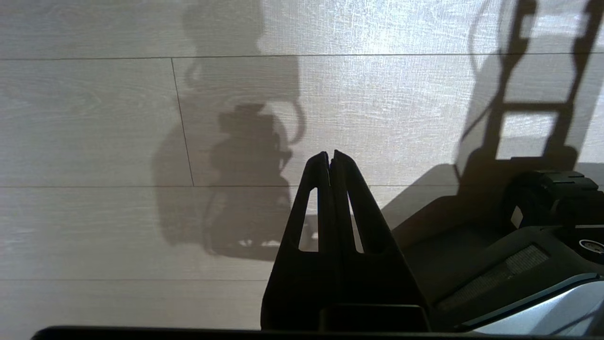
Which one is more in the foreground, the point at (230, 139) or the point at (567, 318)?
Answer:
The point at (567, 318).
Which one is more in the foreground, the point at (544, 37) or the point at (38, 199)?
Answer:
The point at (544, 37).
Which one is more in the foreground, the point at (257, 272) or the point at (318, 125)?
Answer:
The point at (318, 125).
